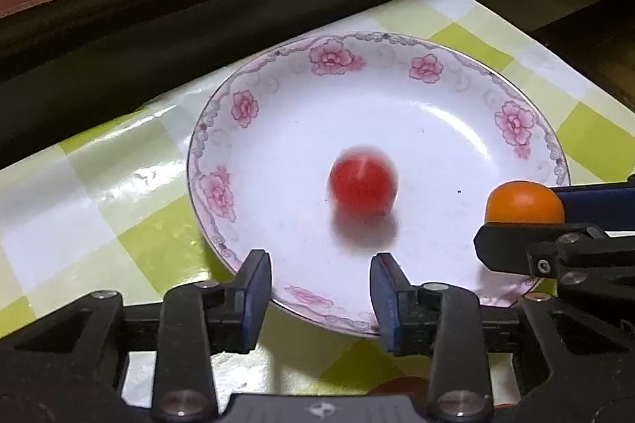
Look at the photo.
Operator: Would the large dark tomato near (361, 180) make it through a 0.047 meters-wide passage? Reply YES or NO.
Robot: YES.
